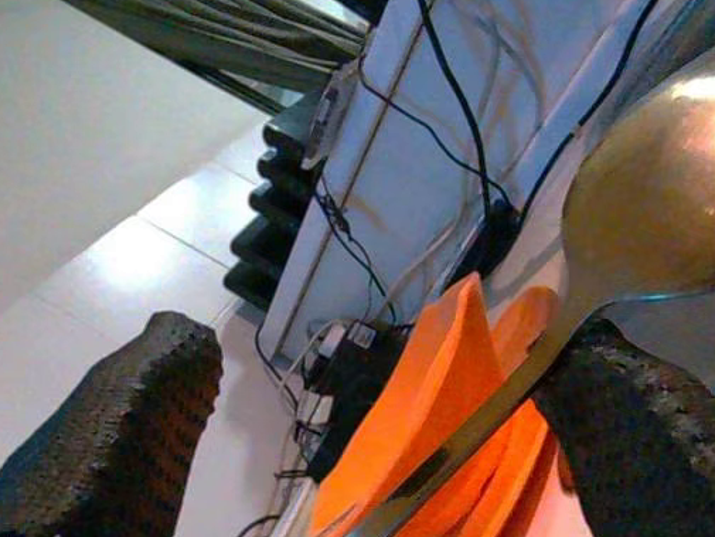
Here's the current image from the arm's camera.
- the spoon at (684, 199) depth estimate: 11 centimeters
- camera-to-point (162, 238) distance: 105 centimeters
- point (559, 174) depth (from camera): 55 centimeters
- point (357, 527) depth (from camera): 9 centimeters
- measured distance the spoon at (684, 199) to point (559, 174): 46 centimeters
